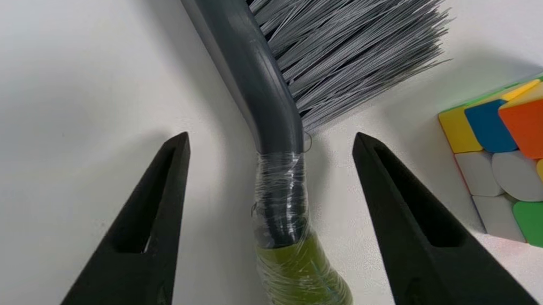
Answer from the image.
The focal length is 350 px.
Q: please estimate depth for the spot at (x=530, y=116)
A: 10.7 cm.
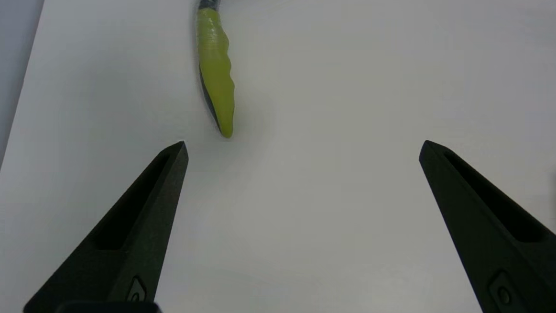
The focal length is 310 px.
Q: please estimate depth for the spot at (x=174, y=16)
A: 32.0 cm.
